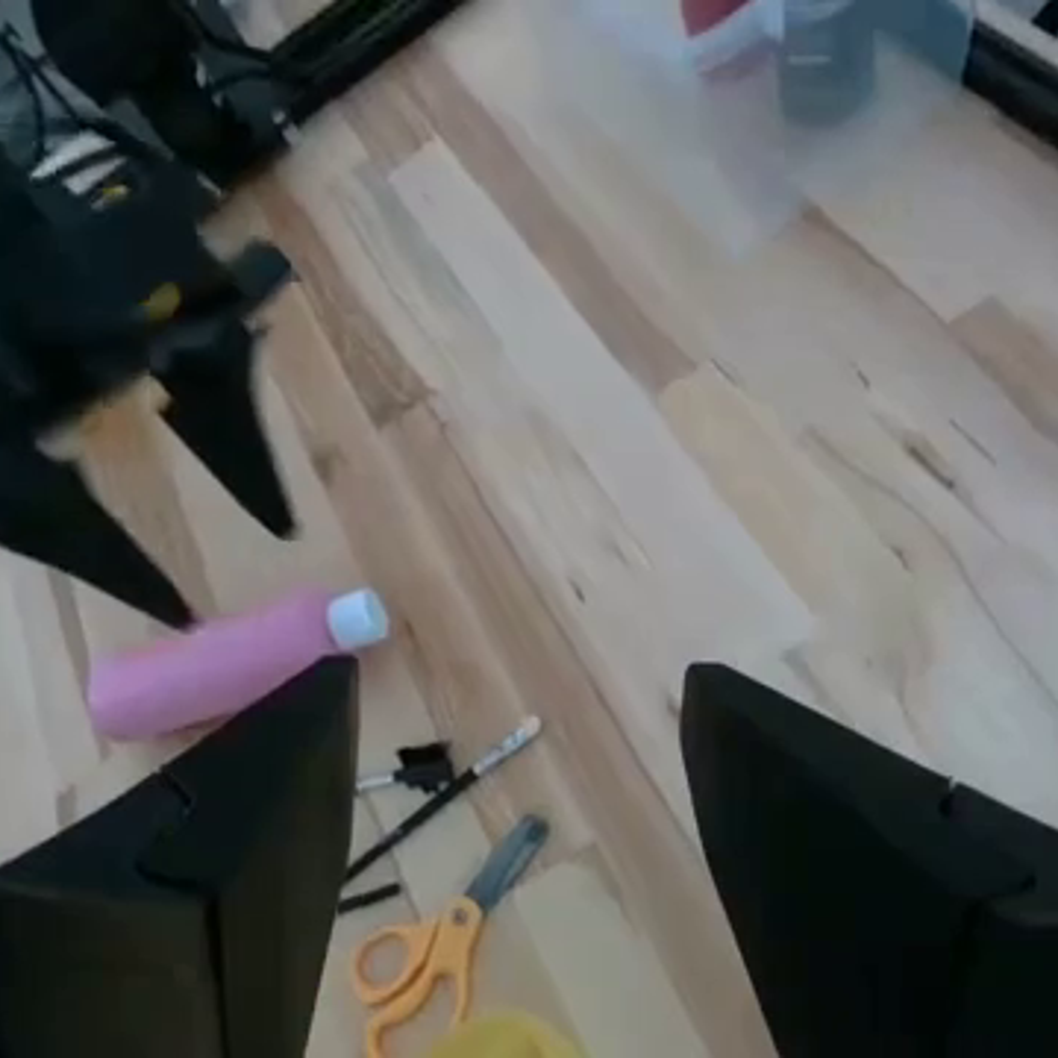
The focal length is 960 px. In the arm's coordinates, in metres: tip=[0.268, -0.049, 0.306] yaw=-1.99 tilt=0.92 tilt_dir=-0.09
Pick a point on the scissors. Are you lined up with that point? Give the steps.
Scissors: at (442, 938)
Going straight down, the gripper lands at: (787, 941)
Error right in the image ≈ -0.144 m
Error up in the image ≈ 0.006 m
Image right, in the arm's axes = (cos(yaw), sin(yaw)) = (cos(-1.99), sin(-1.99)) = (-0.407, -0.913)
Image up, in the arm's axes = (-sin(yaw), cos(yaw)) = (0.913, -0.407)
Move = error right * image right + error up * image up = -0.144 * (-0.407, -0.913) + 0.006 * (0.913, -0.407) = (0.064, 0.129) m
Target = tip + move = (0.268, -0.049) + (0.064, 0.129) = (0.332, 0.080) m
Distance to move = sqrt(0.064^2 + 0.129^2) = 0.144 m
Lined up (within 0.02 m)? 0.144 >= 0.02, so no
